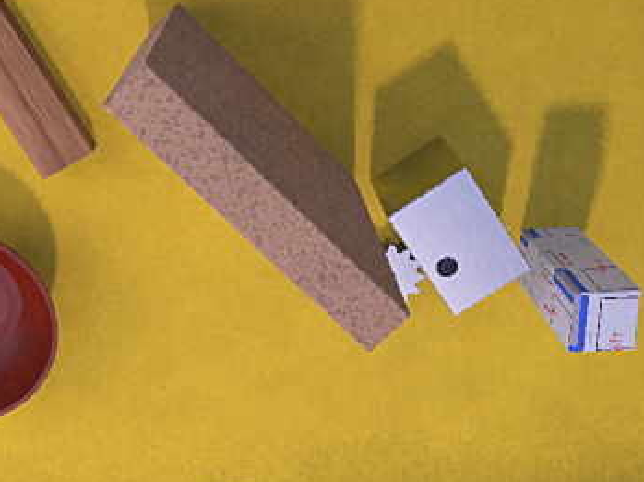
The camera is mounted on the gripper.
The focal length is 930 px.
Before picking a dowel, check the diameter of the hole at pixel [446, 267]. about 1.2 cm
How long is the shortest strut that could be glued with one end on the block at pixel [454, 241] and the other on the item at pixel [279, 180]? about 1.0 cm
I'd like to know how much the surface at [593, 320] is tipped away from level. about 0°
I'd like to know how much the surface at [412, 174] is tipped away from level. about 90°
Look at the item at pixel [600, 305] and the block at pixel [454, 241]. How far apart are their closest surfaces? about 1.4 cm
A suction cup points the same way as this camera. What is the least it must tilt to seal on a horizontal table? about 21°
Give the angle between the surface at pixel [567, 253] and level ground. about 90°
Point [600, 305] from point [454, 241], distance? about 8.1 cm
